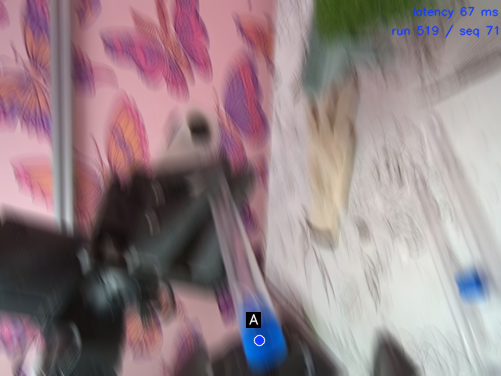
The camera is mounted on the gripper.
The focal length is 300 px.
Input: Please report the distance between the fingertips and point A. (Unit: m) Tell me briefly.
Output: 0.024m, roughly.
